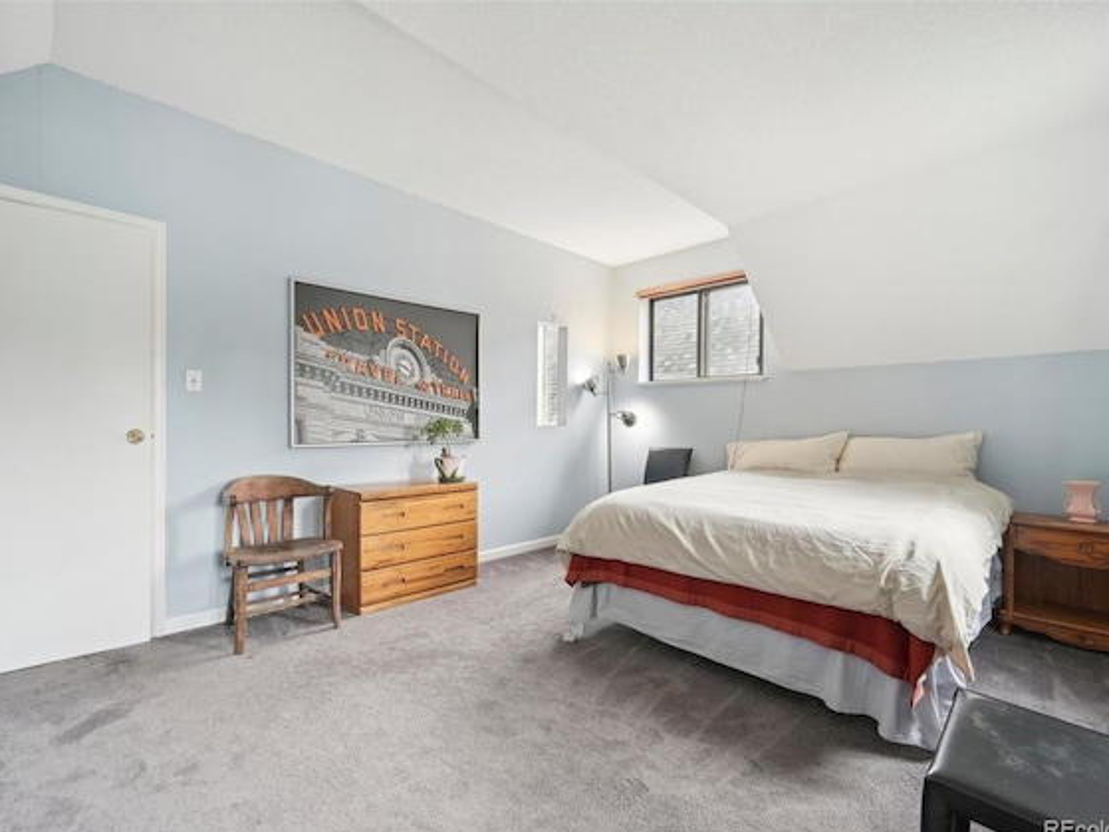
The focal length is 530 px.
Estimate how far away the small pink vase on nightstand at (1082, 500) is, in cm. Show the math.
Edge pixels: (1082, 479), (1082, 522)
Real size ~ 21.4 cm
Size in the image = 522 - 479 = 43 px
Depth = focal length * real size / size in the image = 530 * 21.4 / 43 = 263.8 cm
